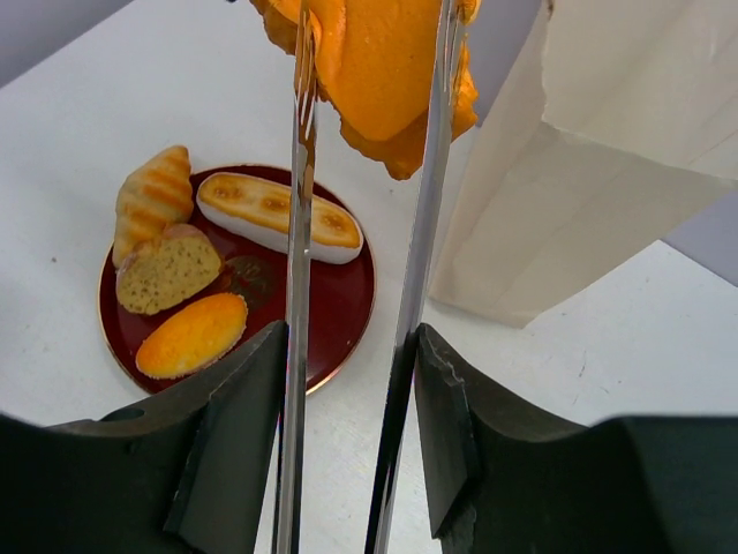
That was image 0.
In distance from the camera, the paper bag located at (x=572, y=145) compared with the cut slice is closer.
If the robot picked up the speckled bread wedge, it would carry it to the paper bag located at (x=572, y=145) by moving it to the right in the frame.
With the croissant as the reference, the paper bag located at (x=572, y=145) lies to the right in the picture.
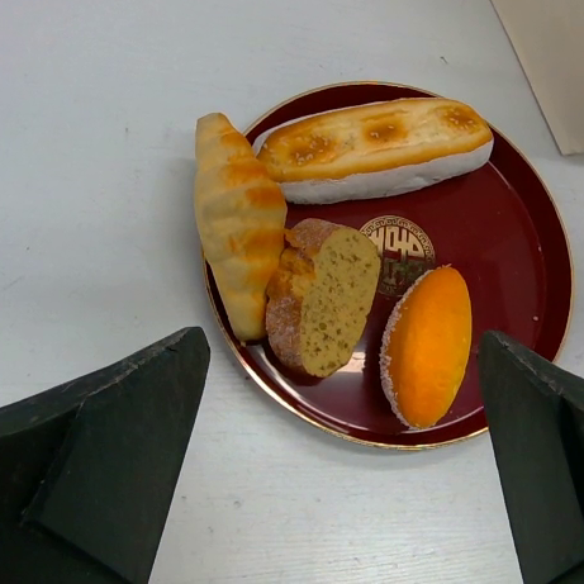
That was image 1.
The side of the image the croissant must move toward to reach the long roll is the right.
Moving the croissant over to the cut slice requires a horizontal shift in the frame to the right.
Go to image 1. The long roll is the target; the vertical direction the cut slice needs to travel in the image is up.
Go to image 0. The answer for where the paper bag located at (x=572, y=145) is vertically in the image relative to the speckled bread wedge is up.
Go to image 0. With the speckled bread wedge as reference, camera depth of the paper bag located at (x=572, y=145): closer.
